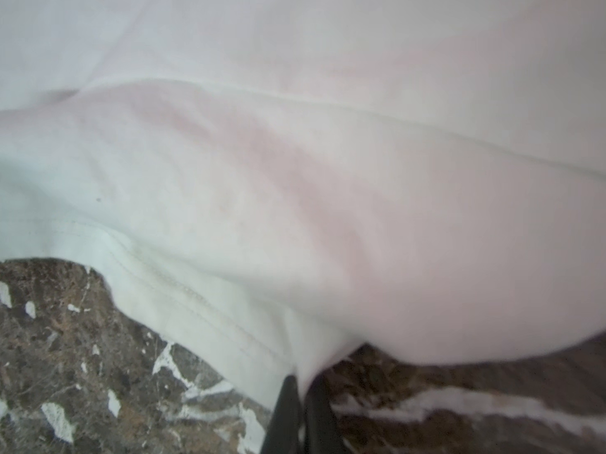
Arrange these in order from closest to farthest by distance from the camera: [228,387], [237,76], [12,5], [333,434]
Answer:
[333,434]
[237,76]
[228,387]
[12,5]

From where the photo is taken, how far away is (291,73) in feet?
0.277

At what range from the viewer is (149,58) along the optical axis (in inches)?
3.85

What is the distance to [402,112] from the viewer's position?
79 mm

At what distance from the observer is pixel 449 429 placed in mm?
87

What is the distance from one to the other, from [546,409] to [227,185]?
0.110 meters

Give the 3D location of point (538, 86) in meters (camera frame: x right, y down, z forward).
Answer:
(0.063, -0.035, 0.076)

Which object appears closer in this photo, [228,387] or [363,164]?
[363,164]

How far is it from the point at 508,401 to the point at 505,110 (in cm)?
7.9

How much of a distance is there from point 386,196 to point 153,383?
12.0cm

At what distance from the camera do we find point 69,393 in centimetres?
13.2

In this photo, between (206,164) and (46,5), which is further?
(46,5)

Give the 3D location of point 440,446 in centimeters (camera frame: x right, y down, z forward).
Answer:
(4.4, 6.5, 8.8)

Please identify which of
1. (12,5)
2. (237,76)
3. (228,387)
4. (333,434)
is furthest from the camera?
(12,5)

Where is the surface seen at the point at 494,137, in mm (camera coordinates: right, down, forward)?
(52, -23, 78)

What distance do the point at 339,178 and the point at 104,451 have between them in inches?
6.20

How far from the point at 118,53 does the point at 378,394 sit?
147 mm

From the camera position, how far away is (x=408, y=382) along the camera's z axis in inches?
3.54

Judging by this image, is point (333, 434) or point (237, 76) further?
point (237, 76)

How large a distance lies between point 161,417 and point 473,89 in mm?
160

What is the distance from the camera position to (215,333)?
108 mm

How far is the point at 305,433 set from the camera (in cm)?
7.4

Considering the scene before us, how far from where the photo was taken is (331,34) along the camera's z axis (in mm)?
83
